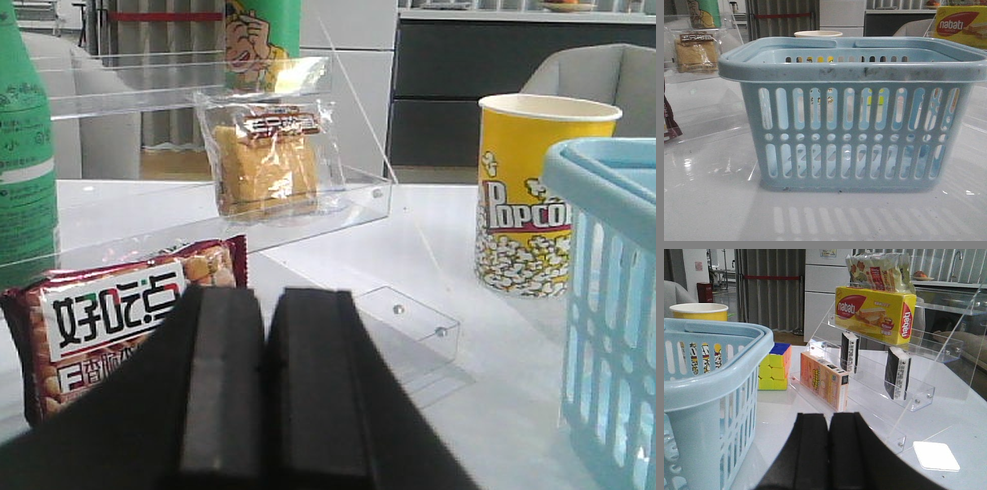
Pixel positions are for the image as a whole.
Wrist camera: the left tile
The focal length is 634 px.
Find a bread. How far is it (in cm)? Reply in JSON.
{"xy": [266, 159], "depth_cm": 46.5}
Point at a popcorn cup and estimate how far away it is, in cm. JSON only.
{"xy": [528, 193], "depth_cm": 57.1}
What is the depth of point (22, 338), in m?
0.321
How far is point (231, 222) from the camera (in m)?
0.442
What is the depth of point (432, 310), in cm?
57.8
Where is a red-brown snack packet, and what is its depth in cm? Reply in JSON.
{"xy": [114, 321], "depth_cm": 34.1}
